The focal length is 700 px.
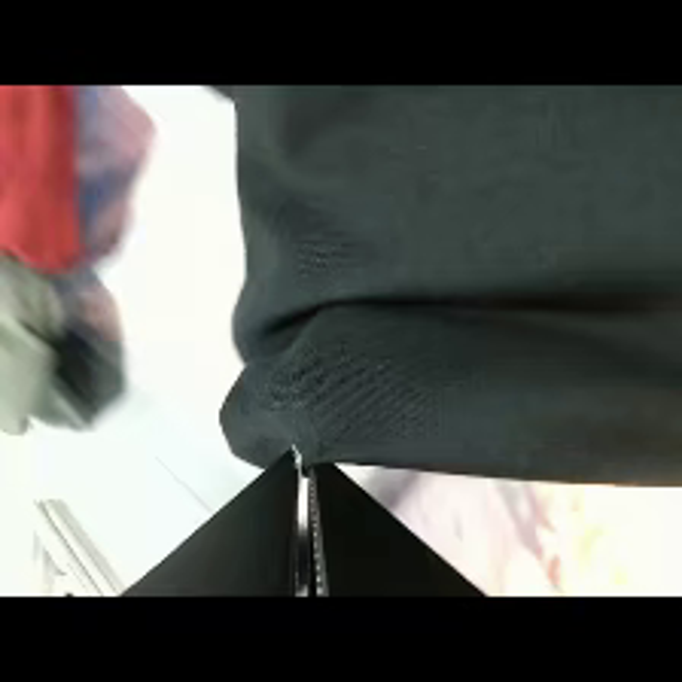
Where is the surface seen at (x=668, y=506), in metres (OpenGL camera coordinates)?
(0.143, -0.049, -0.269)

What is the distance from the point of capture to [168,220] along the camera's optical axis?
576mm

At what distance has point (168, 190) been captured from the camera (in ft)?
1.884

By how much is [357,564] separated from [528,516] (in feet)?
0.696

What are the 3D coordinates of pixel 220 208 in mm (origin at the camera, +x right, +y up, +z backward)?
(-55, 126, -515)

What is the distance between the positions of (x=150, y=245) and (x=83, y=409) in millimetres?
200

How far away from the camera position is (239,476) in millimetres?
504

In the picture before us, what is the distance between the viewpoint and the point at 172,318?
0.577 metres

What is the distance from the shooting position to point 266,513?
0.153m

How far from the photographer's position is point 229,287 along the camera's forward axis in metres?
0.509

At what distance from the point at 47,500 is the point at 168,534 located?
24.5 cm

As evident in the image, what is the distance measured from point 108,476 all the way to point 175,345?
0.167 metres

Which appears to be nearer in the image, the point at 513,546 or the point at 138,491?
the point at 513,546

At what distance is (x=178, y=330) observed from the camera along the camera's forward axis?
1.872 ft

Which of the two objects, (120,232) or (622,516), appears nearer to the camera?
(622,516)

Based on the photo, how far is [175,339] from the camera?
57.4cm

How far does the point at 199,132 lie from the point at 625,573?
1.385ft

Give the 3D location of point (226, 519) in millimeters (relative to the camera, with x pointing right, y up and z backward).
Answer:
(-15, -30, -150)

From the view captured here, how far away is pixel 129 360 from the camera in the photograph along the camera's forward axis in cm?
64.2

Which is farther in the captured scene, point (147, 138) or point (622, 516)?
point (147, 138)

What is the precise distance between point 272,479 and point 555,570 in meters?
0.188
